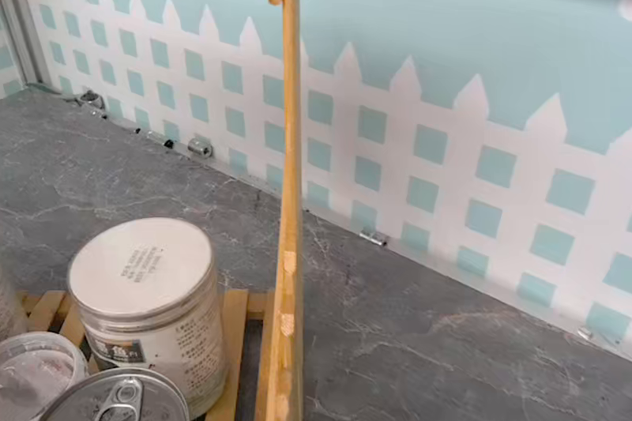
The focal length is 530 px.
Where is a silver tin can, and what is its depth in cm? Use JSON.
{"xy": [145, 268], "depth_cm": 31.2}
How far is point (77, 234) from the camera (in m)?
0.534
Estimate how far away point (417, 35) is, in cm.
43.9
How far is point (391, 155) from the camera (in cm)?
51.2
